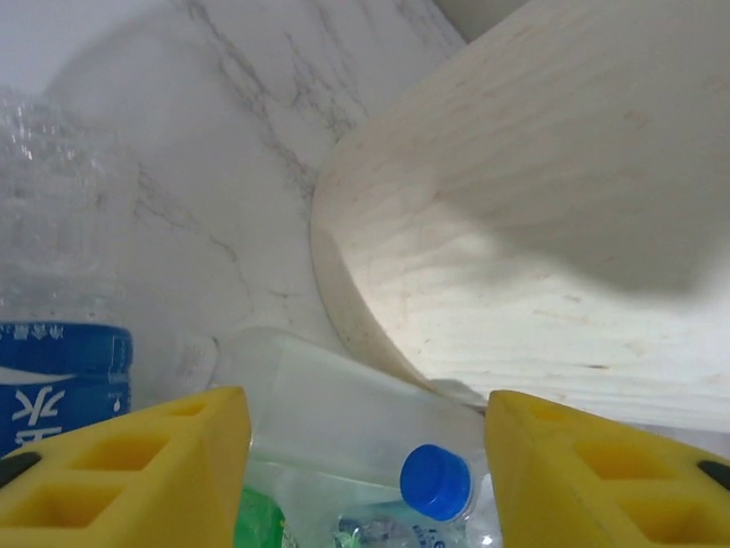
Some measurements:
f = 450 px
> For this image, is the spot at (645, 514) less than 5 inches away from the camera?
Yes.
> Check which of the spot at (252, 522) and the spot at (451, 65) is farther from the camera. Answer in a sentence.
The farther one is the spot at (451, 65).
> How far off is the spot at (696, 82) from whoever took this picture? Answer in inches. No need to be exact. Answer in a sentence.
That's 5 inches.
> Depth of the spot at (467, 188) from the viewer? Answer in inches. No need to be exact. Answer in a sentence.
Its depth is about 8 inches.
> Camera distance of the spot at (266, 274)? Answer in inches. No need to be exact. Tell me briefly.
10 inches from the camera.
> Say the depth of the spot at (197, 131). Answer in inches. No need to be exact. Tell me briefly.
Maybe 10 inches.
> I'd like to know the distance between the spot at (467, 188) and the spot at (197, 131). Answer in inches. No need to be exact. Answer in a sentence.
I'd say 6 inches.
